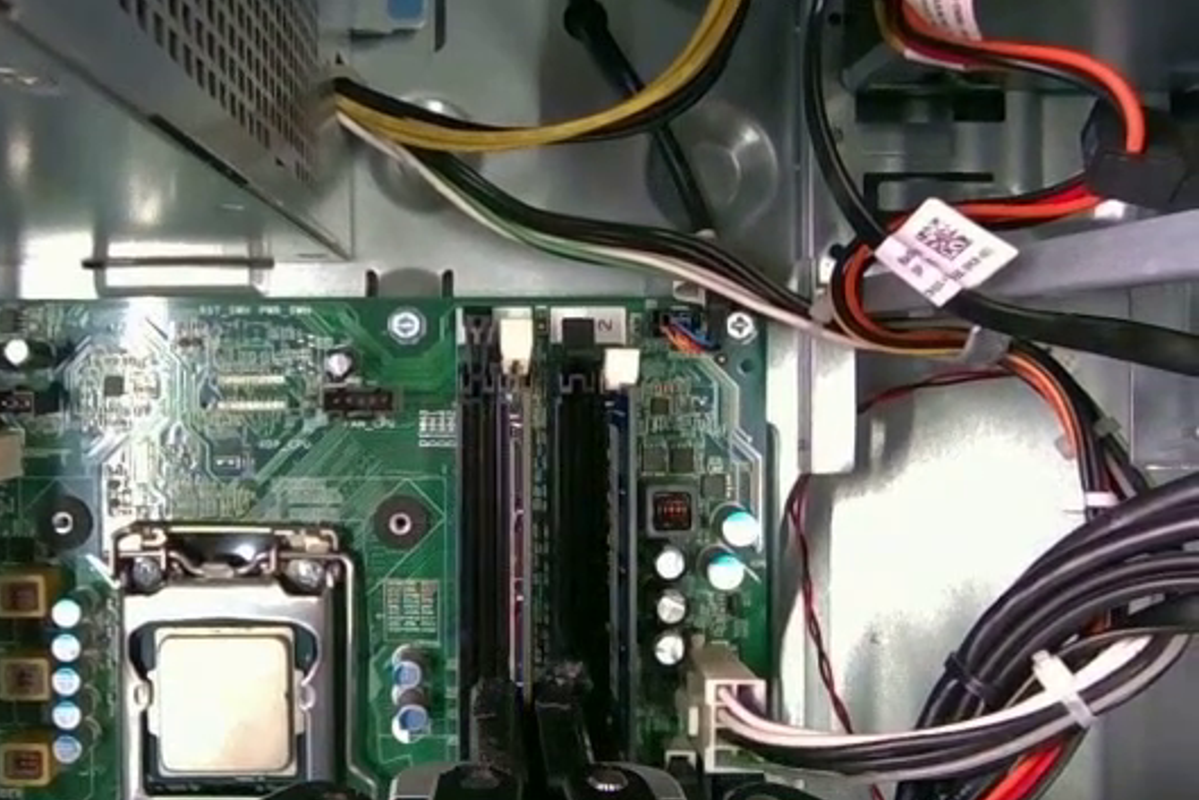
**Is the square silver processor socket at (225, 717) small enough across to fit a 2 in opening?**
Yep.

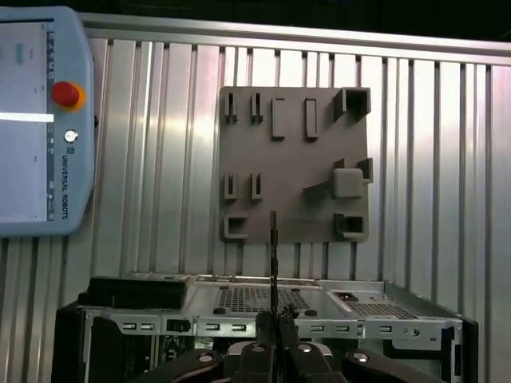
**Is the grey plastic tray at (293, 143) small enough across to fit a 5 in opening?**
Nope.

